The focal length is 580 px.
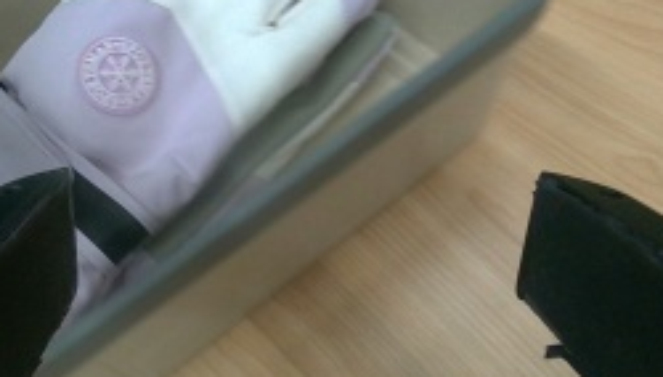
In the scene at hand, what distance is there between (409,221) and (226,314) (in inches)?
3.44

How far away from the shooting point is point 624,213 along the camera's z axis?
0.283 feet

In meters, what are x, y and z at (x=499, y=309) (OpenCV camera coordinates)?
(0.062, 0.046, 0.231)

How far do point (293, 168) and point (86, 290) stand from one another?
0.081 meters

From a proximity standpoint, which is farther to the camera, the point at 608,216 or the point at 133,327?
the point at 133,327

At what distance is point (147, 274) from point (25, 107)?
9.3cm

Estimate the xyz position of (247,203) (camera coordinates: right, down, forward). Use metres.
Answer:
(-0.023, 0.004, 0.158)

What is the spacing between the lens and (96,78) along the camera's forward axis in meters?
0.197

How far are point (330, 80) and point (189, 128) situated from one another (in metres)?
0.081

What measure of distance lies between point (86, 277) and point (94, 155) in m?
0.043

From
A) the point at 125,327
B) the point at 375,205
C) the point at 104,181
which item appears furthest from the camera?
the point at 375,205

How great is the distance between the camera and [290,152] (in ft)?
0.840

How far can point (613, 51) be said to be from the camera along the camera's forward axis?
0.291m

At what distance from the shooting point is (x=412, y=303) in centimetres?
23.3

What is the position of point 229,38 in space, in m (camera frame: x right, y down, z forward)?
(-0.039, -0.057, 0.216)

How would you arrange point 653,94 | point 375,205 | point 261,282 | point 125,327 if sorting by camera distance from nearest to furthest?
point 125,327 < point 261,282 < point 375,205 < point 653,94

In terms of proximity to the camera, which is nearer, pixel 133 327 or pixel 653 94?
pixel 133 327

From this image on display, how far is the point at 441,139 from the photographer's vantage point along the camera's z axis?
0.238m

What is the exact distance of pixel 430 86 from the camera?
0.588ft

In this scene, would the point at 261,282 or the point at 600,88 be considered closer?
the point at 261,282

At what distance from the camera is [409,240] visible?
246 mm

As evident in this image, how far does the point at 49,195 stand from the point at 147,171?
0.122 metres

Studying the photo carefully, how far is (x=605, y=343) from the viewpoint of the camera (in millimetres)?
86
